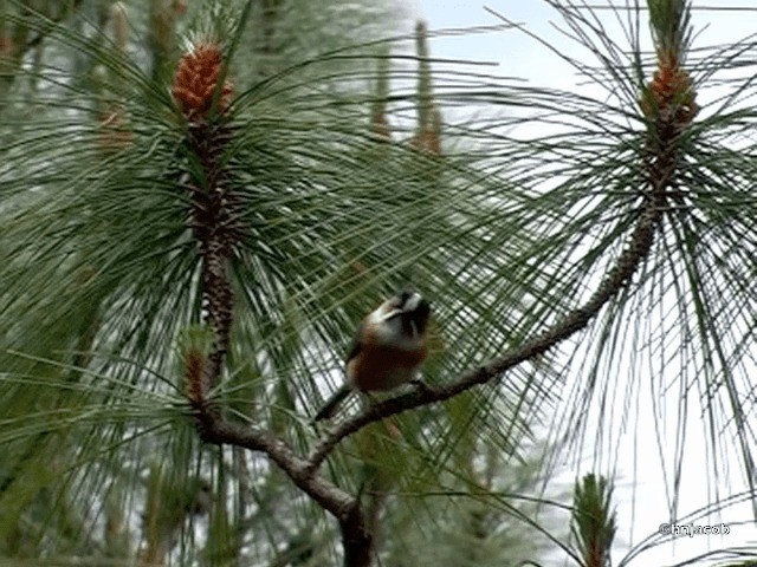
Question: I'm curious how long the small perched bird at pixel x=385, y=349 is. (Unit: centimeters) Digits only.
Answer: 10

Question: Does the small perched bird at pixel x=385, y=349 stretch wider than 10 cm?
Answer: No

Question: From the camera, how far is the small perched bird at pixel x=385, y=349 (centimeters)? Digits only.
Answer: 192

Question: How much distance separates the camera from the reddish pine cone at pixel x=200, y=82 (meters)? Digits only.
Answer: 1.98

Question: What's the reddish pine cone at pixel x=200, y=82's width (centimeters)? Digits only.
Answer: 4

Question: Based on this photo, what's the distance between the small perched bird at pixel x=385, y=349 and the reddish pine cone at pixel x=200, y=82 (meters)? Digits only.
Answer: 0.22

